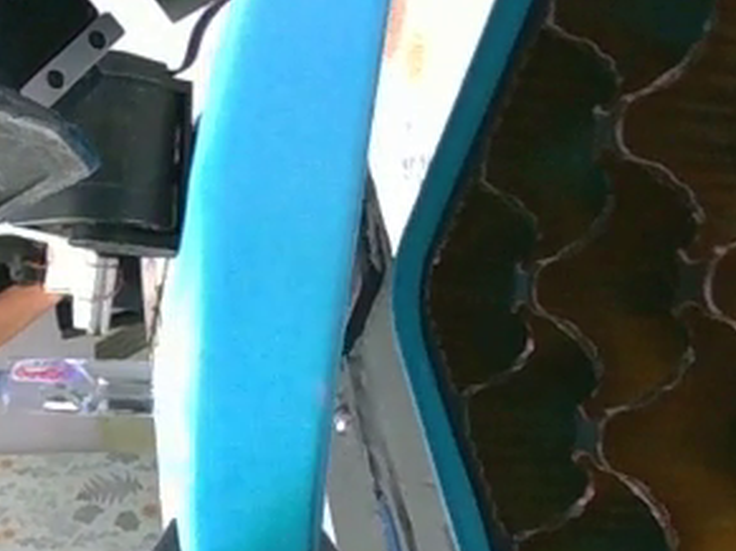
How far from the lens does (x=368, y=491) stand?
0.468 meters

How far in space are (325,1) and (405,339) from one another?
216mm

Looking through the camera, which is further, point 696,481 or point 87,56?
point 87,56

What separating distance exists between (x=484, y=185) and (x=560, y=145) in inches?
0.90

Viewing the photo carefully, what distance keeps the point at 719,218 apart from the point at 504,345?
8.0 cm

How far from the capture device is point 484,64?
26.8cm

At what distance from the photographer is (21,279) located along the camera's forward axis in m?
1.529

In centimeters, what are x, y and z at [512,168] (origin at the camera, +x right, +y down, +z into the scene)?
(3.4, -2.5, 27.1)

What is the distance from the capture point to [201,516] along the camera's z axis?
0.083m

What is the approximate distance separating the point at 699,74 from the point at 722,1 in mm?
14

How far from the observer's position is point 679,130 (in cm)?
21.9

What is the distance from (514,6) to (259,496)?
19.5 cm

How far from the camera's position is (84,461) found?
8.311 feet

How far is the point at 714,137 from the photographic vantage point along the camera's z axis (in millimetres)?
217

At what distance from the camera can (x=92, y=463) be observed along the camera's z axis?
252.9 cm

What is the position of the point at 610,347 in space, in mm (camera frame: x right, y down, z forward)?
(50, 16, 234)

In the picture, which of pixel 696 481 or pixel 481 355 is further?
pixel 481 355

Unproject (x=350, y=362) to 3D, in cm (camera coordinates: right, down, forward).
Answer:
(-0.9, 4.1, 50.2)

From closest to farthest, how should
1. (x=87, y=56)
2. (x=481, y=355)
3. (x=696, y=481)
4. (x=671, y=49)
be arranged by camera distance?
(x=696, y=481) < (x=671, y=49) < (x=481, y=355) < (x=87, y=56)

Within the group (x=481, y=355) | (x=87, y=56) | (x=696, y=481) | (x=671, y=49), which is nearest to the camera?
(x=696, y=481)

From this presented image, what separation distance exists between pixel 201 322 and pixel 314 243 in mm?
10

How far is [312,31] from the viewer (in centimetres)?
8.2

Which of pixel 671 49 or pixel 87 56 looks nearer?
pixel 671 49
